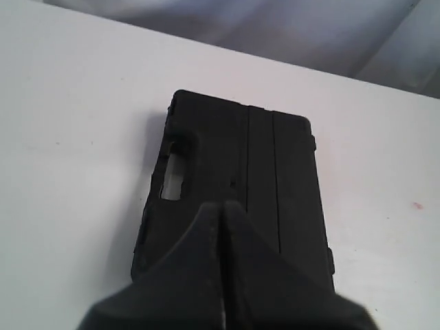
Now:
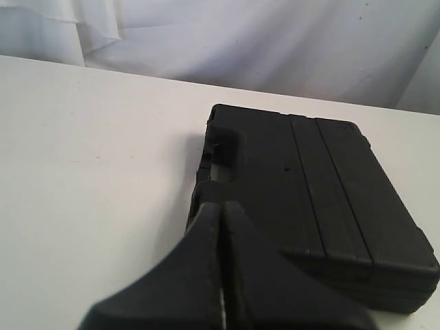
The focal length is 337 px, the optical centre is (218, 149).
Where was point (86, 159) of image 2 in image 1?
[44, 146]
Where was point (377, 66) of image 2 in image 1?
[358, 20]
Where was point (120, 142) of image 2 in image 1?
[79, 124]
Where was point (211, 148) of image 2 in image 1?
[168, 146]
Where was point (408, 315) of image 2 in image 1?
hidden
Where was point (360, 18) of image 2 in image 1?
out of view
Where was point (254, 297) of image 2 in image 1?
on the gripper
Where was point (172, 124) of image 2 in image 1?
[134, 98]
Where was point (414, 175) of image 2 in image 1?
[354, 169]
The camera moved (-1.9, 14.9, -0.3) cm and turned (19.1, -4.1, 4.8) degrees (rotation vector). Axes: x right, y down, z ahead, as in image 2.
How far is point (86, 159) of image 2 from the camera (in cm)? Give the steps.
Same point in image 1: (44, 146)
Lens distortion: small
With the camera's turn undone = (44, 146) rotated by (-19.1, 4.1, -4.8) degrees = (69, 275)
Disparity in y = 275 − 159 = 116 px
Pixels from centre = 275 − 149 = 126 px
Depth = (focal length × move down − pixels from centre × move ahead) / disparity = (337 × 14.9 − 126 × (-0.3)) / 116 = (5021.3 − (-37.8)) / 116 = 5059.1 / 116 = 43.6 cm
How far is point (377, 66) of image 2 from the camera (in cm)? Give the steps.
Same point in image 1: (358, 20)
Lens distortion: small
With the camera's turn undone = (358, 20) rotated by (-19.1, 4.1, -4.8) degrees = (370, 125)
Disparity in y = 125 − 66 = 59 px
Pixels from centre = 125 − 149 = -24 px
Depth = (focal length × move down − pixels from centre × move ahead) / disparity = (337 × 14.9 − (-24) × (-0.3)) / 59 = (5021.3 − 7.2) / 59 = 5014.1 / 59 = 85.0 cm
